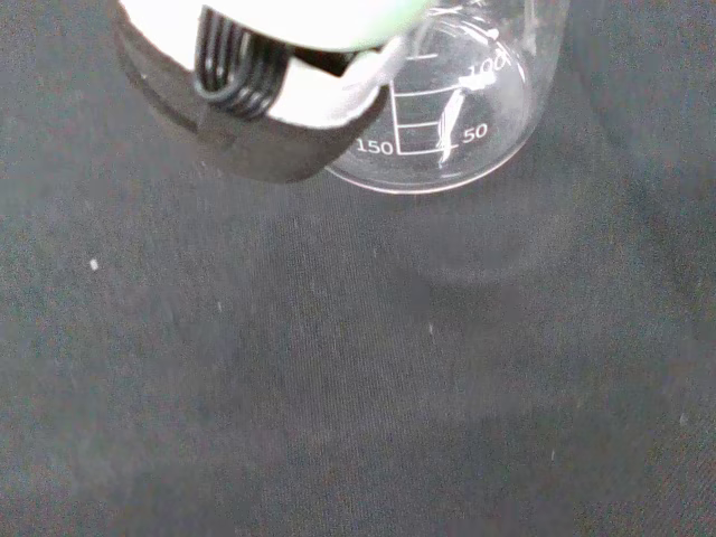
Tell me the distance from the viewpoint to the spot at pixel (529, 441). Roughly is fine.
0.15 metres
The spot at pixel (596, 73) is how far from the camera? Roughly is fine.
0.20 metres
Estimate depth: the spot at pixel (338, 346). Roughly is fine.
0.16 metres
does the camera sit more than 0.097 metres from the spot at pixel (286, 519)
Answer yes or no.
yes
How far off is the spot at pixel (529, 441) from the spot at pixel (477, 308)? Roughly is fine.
0.03 metres
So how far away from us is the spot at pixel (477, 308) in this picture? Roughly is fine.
0.16 metres
